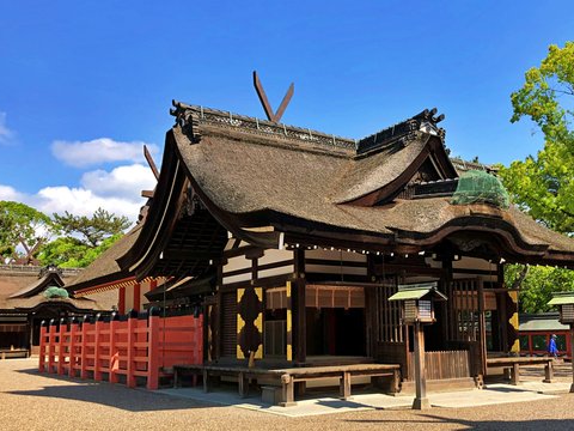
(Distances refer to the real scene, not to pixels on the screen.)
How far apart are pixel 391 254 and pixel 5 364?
24.2 meters

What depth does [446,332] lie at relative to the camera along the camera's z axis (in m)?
14.5

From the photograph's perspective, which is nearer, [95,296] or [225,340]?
[225,340]

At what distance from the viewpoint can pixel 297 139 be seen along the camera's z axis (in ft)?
58.4

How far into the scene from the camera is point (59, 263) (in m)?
59.5

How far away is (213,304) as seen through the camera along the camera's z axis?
1628 centimetres

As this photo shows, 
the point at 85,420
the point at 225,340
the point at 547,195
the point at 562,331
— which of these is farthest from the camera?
the point at 562,331

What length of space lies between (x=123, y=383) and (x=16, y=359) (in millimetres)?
21698

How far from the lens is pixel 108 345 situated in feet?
58.6

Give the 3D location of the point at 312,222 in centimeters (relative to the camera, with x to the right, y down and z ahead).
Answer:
(48, 12, 1151)

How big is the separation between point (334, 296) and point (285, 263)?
127 cm

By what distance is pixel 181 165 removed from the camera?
1479cm

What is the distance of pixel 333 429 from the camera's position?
893 centimetres

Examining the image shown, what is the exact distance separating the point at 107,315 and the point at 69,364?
3.59 m

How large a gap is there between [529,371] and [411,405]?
1053 cm

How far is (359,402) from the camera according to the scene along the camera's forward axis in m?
11.8

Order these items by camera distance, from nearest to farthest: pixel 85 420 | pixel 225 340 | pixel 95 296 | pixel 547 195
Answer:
pixel 85 420 < pixel 225 340 < pixel 547 195 < pixel 95 296

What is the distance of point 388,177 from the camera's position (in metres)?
14.8

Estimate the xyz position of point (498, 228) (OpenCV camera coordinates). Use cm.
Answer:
(466, 28, 1334)

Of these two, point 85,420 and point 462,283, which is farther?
point 462,283

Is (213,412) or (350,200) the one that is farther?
(350,200)

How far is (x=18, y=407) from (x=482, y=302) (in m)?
9.97

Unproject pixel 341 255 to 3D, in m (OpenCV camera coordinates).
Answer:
(1.22, 0.90, 13.77)
